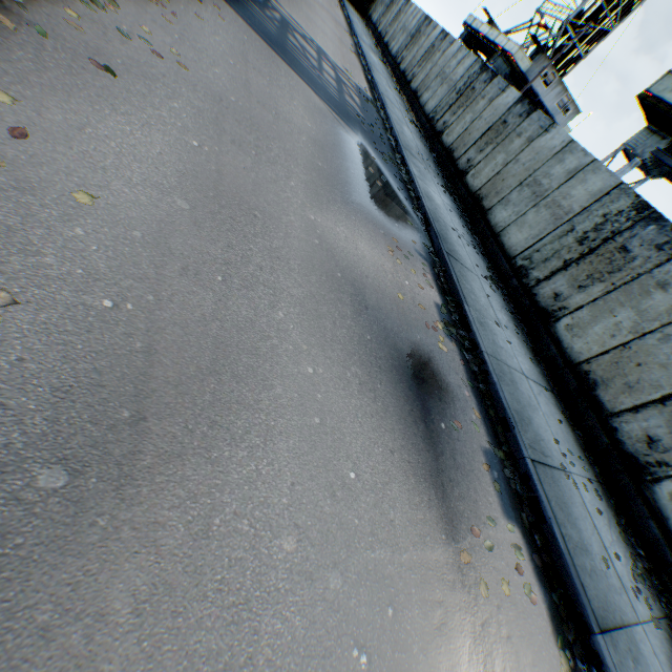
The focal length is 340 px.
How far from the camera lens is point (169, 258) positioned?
2.87 m

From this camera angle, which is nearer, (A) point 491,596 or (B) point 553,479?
(A) point 491,596

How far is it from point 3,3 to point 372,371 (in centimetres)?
510

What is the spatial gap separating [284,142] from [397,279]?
302 centimetres

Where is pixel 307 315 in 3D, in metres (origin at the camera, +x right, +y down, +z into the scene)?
(-0.31, -0.22, 3.65)

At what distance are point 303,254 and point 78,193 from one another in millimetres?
2285

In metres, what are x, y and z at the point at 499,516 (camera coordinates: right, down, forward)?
(1.93, 2.13, 3.97)

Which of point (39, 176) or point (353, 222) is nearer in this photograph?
point (39, 176)

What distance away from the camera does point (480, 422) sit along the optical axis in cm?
490

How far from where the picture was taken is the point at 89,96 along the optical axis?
10.8 feet

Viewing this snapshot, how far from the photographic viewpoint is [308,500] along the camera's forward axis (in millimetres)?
2506

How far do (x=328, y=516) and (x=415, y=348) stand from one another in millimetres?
2838

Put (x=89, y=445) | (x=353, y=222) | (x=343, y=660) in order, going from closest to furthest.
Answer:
(x=89, y=445), (x=343, y=660), (x=353, y=222)

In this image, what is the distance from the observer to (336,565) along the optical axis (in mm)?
2383

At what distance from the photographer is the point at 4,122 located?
8.37ft

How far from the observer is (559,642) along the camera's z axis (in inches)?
136

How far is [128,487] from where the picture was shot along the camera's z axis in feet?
6.09

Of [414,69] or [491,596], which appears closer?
[491,596]

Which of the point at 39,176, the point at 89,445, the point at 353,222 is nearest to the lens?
the point at 89,445

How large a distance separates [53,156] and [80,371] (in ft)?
6.22

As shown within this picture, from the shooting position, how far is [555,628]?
3.55 m

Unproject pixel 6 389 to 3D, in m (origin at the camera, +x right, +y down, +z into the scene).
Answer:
(-1.71, 0.28, 1.75)

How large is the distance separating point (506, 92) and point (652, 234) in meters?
8.77
